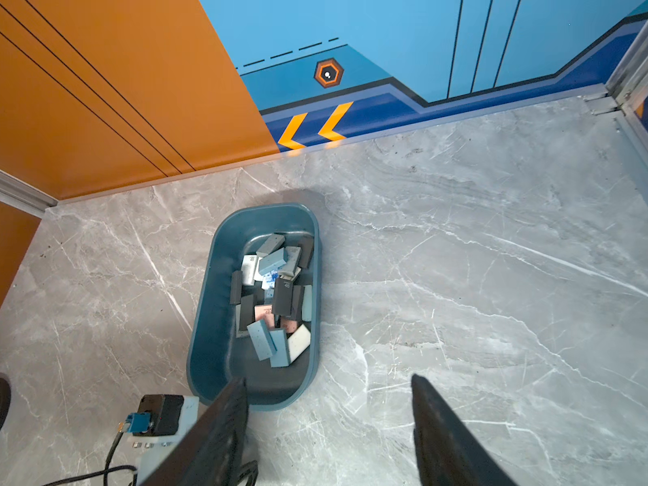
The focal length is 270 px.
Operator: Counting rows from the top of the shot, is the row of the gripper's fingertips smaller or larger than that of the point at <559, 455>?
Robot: smaller
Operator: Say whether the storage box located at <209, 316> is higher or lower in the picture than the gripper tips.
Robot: higher
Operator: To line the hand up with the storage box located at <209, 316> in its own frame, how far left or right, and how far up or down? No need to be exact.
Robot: left: 17 cm, down: 17 cm
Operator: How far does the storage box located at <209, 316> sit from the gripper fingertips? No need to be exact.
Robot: approx. 33 cm
